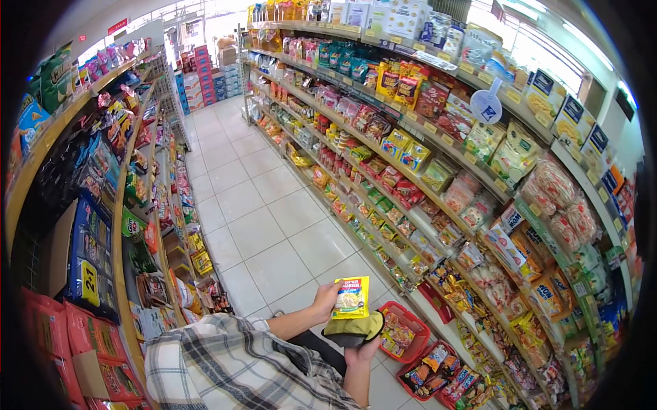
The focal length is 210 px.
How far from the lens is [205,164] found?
70.73 inches

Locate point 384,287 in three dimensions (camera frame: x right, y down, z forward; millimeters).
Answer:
(386, 552, 1343)

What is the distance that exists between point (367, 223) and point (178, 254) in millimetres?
1160

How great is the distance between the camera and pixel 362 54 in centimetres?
90.1

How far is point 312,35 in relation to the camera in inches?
46.26

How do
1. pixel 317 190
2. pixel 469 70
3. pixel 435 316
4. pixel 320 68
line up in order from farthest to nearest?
1. pixel 317 190
2. pixel 435 316
3. pixel 320 68
4. pixel 469 70

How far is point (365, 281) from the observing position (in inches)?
19.55

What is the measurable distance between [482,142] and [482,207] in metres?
0.27

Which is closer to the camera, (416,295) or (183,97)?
(416,295)

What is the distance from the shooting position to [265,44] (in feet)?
4.25

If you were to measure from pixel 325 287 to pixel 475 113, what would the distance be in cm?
69.5

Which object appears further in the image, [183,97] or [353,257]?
[183,97]

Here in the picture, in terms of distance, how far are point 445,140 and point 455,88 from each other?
0.28 metres

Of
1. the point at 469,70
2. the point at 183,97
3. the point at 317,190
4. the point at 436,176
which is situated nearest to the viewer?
the point at 469,70

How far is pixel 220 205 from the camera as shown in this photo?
156.2cm

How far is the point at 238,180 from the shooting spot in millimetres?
1732

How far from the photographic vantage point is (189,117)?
6.953ft

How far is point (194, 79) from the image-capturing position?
2047mm

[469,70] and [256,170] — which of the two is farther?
[256,170]

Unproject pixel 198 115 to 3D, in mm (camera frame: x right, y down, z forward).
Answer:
(-1731, -1233, 2211)

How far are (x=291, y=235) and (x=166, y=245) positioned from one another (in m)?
0.89

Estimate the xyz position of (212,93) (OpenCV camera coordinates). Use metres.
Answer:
(-1.663, -1.632, 2.358)

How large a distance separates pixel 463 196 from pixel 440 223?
0.863 feet
